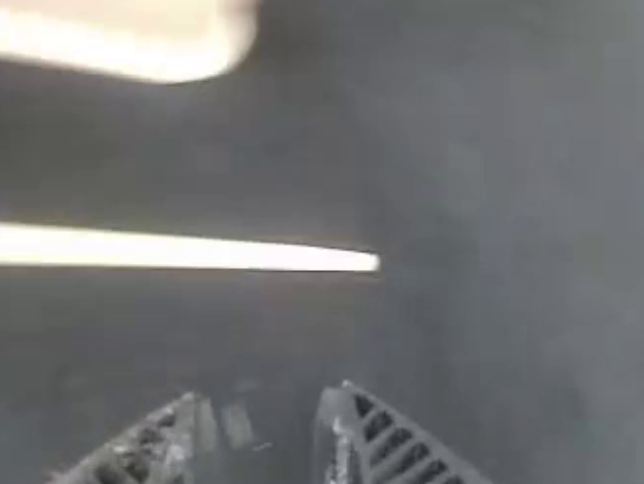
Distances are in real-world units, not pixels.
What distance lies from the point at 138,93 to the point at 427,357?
9.3 centimetres

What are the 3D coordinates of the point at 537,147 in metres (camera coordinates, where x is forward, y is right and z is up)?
(0.252, 0.060, 0.026)

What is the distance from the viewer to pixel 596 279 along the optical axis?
248 mm

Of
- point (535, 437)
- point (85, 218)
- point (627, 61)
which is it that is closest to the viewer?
point (85, 218)

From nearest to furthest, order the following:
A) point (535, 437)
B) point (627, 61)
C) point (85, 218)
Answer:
point (85, 218), point (535, 437), point (627, 61)

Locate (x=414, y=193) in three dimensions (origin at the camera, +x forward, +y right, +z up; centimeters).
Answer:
(23.0, 2.3, 1.2)

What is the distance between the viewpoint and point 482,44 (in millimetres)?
253

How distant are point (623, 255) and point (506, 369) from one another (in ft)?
0.179

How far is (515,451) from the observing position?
0.222 m

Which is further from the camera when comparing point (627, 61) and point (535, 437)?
point (627, 61)

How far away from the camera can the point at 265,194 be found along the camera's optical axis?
8.30 inches

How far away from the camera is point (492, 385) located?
0.224 m

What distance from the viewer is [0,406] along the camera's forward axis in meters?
0.173

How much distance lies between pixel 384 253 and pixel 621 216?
79mm

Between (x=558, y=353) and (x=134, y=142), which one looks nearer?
(x=134, y=142)

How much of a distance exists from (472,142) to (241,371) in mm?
93

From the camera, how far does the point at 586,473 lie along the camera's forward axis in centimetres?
22.9

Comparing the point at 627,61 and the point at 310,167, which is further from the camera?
the point at 627,61

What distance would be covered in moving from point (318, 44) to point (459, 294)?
7.3 cm

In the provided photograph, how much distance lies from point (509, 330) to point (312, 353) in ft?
0.187

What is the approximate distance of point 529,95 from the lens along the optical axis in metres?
0.255

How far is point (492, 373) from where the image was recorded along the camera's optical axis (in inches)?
8.85

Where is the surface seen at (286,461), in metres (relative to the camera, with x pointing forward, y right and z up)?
(0.194, -0.008, -0.049)
